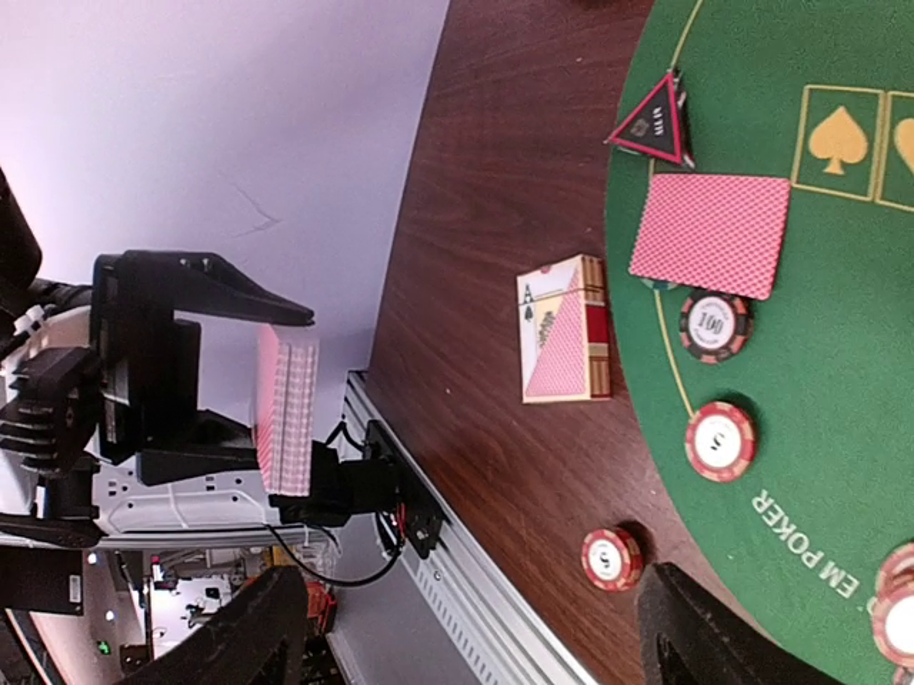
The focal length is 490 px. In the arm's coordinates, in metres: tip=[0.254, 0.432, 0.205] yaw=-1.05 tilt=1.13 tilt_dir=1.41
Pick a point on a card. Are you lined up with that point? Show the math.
Card: pixel (711, 229)
Where the gripper would land, going straight down: (800, 487)
Offset right in the picture ≈ -0.029 m
Offset up in the picture ≈ 0.134 m
Picture right, in the arm's axes = (cos(yaw), sin(yaw)) = (cos(-1.05), sin(-1.05)) = (0.498, -0.867)
Picture up, in the arm's axes = (-sin(yaw), cos(yaw)) = (0.867, 0.498)
Move = offset right * picture right + offset up * picture up = -0.029 * (0.498, -0.867) + 0.134 * (0.867, 0.498) = (0.102, 0.092) m
New position = tip + move = (0.254, 0.432) + (0.102, 0.092) = (0.356, 0.524) m
Distance to move = sqrt(0.102^2 + 0.092^2) = 0.137 m
Lined up (within 0.02 m)? 0.137 >= 0.02, so no
